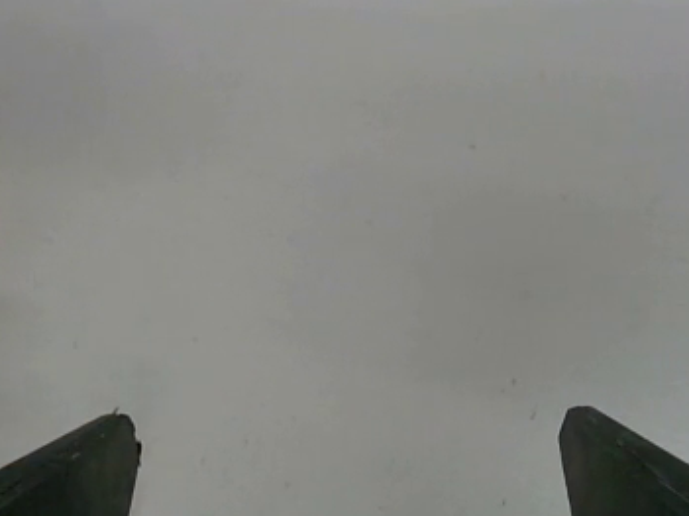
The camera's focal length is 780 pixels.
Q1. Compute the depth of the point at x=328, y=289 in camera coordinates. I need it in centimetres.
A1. 43.0

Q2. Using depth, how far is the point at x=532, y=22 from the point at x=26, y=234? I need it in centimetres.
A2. 34.7

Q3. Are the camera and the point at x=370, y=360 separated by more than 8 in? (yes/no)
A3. Yes

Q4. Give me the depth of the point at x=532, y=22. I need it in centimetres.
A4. 46.1

